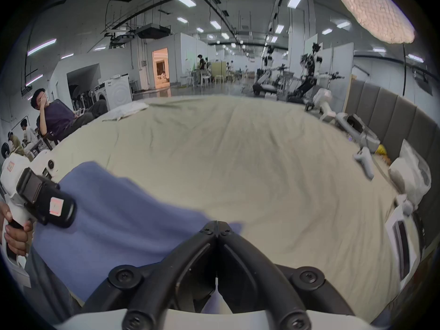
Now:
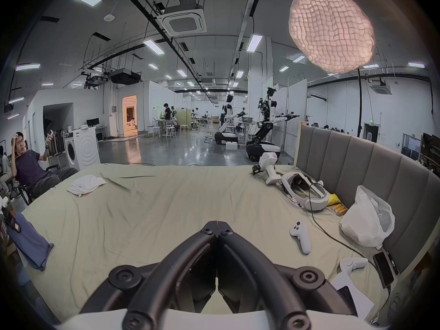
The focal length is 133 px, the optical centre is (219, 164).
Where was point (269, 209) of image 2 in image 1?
[331, 135]
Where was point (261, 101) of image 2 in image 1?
[306, 56]
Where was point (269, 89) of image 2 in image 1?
[314, 44]
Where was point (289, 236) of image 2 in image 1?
[352, 160]
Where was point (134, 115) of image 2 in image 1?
[165, 68]
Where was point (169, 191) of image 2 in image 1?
[226, 107]
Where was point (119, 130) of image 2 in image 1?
[150, 83]
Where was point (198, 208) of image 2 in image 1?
[263, 120]
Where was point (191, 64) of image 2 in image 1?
[225, 17]
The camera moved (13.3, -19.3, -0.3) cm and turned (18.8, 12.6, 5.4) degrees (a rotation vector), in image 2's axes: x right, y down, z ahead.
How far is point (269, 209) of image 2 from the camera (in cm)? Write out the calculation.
Same point in image 1: (331, 135)
Lens distortion: too large to triangulate
Depth ≈ 52.1 cm
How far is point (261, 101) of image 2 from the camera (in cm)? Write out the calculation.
Same point in image 1: (306, 56)
Lens distortion: too large to triangulate
Depth ≈ 238.0 cm
